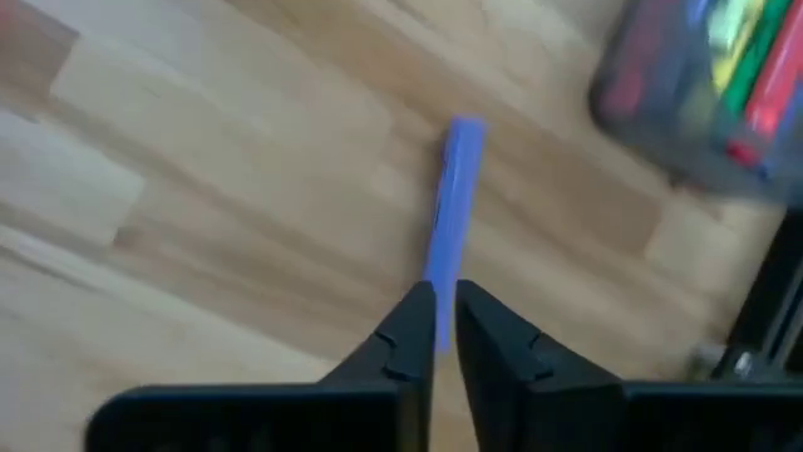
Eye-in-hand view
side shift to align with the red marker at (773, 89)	Right: 7.3 in
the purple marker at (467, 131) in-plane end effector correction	Right: 0.7 in, up: 1.1 in
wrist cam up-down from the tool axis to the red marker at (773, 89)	Up: 1.9 in
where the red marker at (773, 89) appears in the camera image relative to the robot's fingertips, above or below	Above
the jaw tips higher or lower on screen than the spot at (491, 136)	Lower
